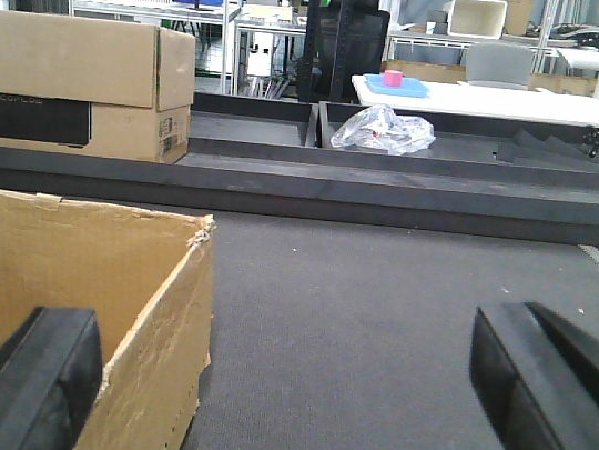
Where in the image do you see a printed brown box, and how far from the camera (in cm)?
(51,78), 86.9 cm

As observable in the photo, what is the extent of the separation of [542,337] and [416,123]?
1.653 m

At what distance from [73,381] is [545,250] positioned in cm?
94.2

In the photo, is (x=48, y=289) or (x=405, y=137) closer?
(x=48, y=289)

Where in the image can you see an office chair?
[356,22]

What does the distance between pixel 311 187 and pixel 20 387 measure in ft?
2.752

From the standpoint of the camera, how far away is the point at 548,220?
0.933 metres

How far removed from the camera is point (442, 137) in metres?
1.810

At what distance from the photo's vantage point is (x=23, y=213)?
0.484 meters

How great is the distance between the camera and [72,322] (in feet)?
0.321

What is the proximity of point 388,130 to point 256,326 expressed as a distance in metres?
1.099

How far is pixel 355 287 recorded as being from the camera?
0.760 m

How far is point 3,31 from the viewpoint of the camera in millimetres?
841

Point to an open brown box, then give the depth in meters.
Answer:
(62, 267), 0.501 meters

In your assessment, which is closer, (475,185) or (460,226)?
(460,226)

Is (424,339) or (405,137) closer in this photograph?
(424,339)

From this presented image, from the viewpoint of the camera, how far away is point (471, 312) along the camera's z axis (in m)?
0.731

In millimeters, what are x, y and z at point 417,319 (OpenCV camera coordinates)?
(149, 119, 706)

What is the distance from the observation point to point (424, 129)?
164.8 cm

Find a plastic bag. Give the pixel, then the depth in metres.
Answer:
[383, 129], 1.640 metres

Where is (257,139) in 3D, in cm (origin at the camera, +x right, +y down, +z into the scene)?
(-11.9, -24.5, 155.0)
